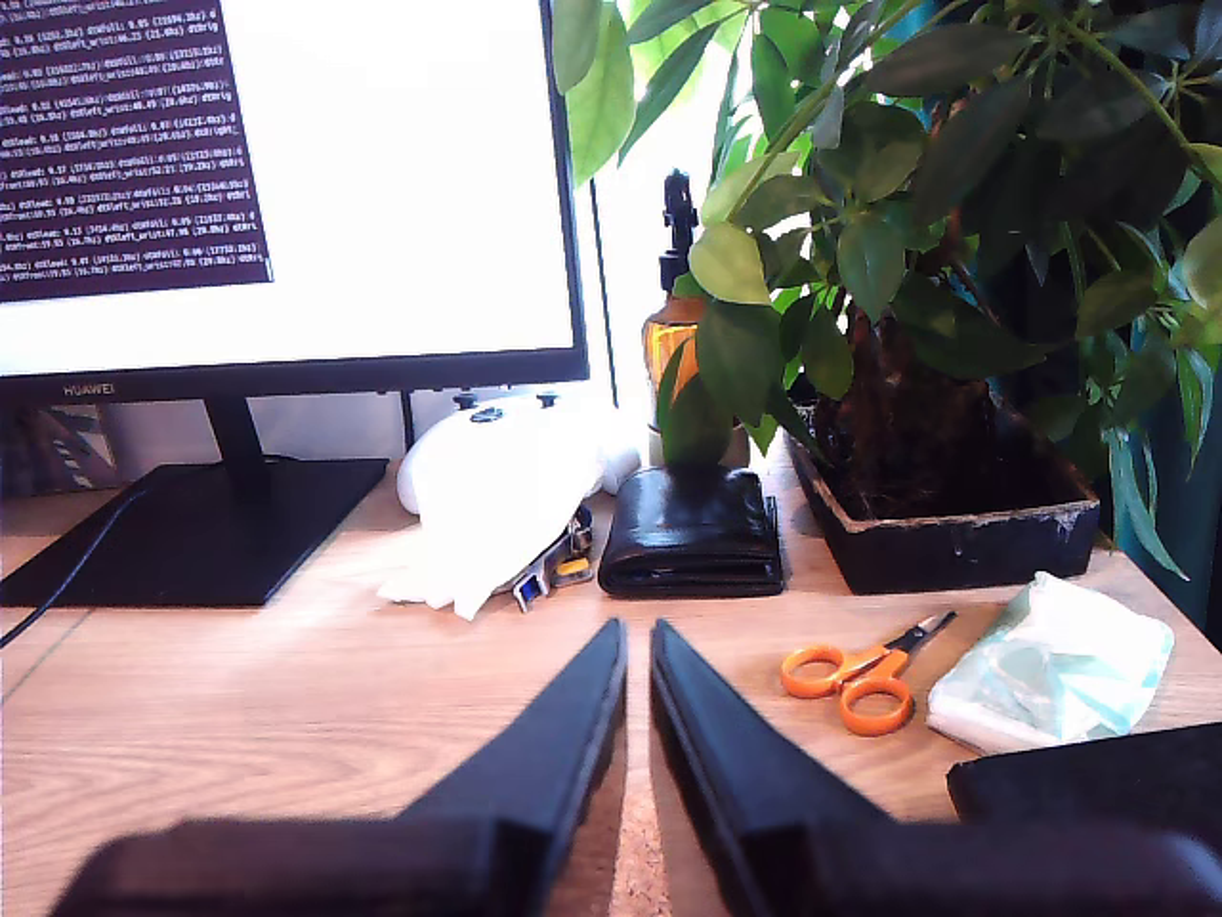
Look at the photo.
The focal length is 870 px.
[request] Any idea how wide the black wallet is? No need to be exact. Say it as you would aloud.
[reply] Nine centimetres
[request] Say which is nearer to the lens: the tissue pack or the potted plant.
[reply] The tissue pack
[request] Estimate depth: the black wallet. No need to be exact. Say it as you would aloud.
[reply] Forty-five centimetres
